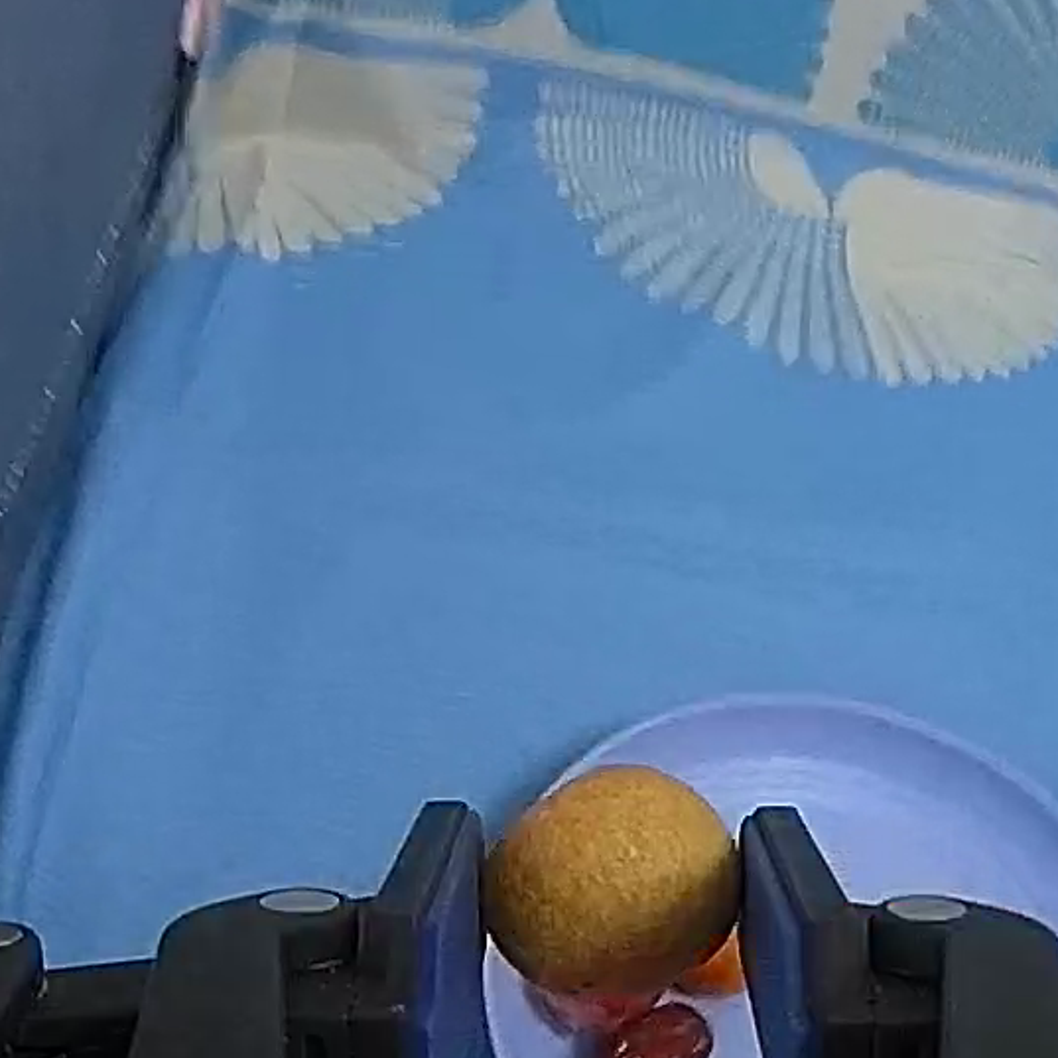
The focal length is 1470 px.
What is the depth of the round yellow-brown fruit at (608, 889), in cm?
14.4
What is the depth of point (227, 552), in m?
0.461
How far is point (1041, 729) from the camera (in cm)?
48.8
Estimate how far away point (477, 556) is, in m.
0.492
